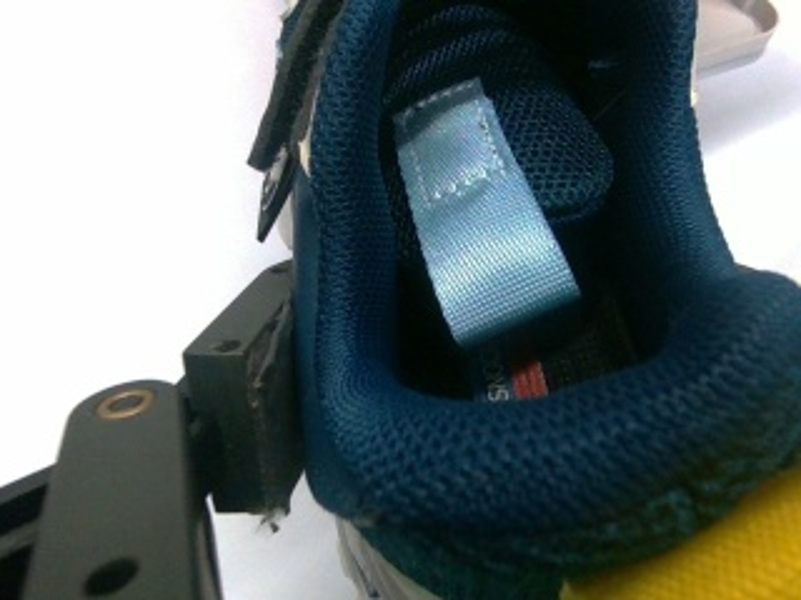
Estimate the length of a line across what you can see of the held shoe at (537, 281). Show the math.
Physical size ≈ 6.3 cm
Endpoints: (300, 320), (727, 250)
Apparent size = √((727 − 300)² + (320 − 250)²) = 433 px
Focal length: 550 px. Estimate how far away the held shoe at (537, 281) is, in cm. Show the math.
Depth = focal length × physical size ÷ apparent size = 550 × 6.3 ÷ 433 = 8.0 cm
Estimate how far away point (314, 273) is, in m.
0.08
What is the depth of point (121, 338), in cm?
20.1
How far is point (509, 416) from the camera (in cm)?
6.2
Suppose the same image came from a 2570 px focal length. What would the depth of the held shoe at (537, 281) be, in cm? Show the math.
Depth = focal length × physical size ÷ apparent size = 2570 × 6.3 ÷ 433 = 37.4 cm
